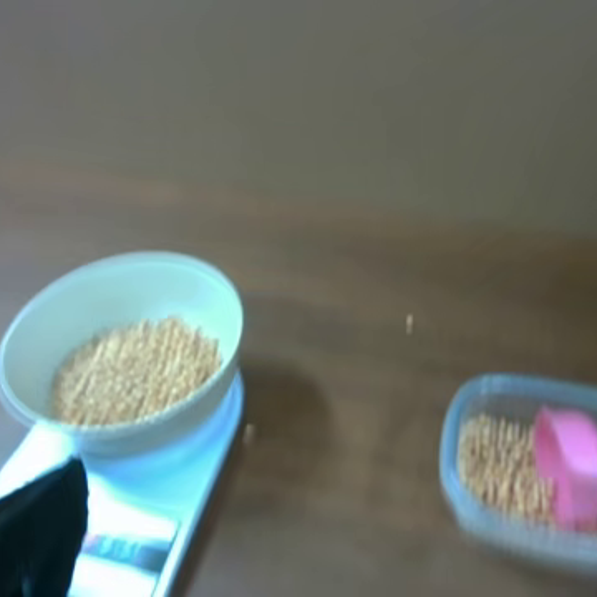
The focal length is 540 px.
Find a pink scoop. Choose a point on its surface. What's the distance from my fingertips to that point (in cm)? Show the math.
Where the fingertips would meet: pixel (346, 495), depth: about 9.5 cm
Pink scoop: pixel (572, 455), depth: about 32.9 cm
Forward = object depth - fingertip depth = 32.9 - 9.5 = 23.4 cm
Right of the fingertips: about 13.9 cm
Down from the fingertips: about 6.2 cm
Straight-line distance = sqrt(forward^2 + right^2 + down^2) = sqrt(23.4^2 + 13.9^2 + 6.2^2) = 27.9 cm
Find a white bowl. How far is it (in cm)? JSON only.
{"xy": [133, 287], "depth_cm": 44.7}
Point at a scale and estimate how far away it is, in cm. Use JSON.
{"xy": [148, 486], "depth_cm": 38.1}
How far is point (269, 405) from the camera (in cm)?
45.9
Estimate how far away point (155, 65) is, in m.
0.602
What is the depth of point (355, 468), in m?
0.420
